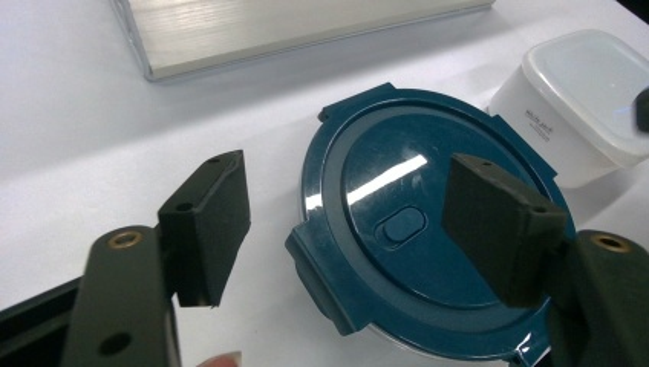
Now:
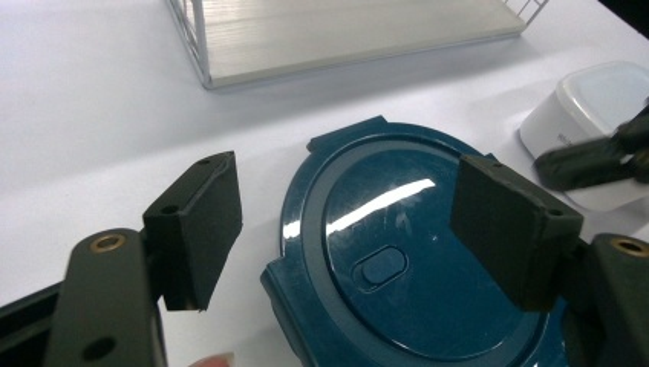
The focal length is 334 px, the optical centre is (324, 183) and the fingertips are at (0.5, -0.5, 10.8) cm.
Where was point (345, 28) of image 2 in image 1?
[300, 7]
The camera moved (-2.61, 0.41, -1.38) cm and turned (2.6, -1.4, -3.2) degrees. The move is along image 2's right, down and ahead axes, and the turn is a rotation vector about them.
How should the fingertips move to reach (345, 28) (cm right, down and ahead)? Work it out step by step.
Match in image 1: (300, 7)
Lens distortion: small
Corrected for the turn = (300, 7) rotated by (-2.6, 1.4, 3.2) degrees = (318, 25)
Shift in x = 318 − 345 = -27 px
Pixels from centre = 318 − 324 = -6 px
Depth = (focal length × move right − pixels from centre × move ahead) / shift = (334 × (-2.61) − (-6) × (-1.38)) / (-27) = (-871.74 − 8.28) / (-27) = -880.02 / (-27) = 32.6 cm
Right of the camera ≈ 2.0 cm
Down from the camera ≈ -15.3 cm
From the fingertips = (right, down, depth) − fingertips = (2.0, -15.3, 32.6) − (0.5, -0.5, 10.8) = (1.5, -14.8, 21.8) cm
If I closed now, would that point be between the fingertips? no
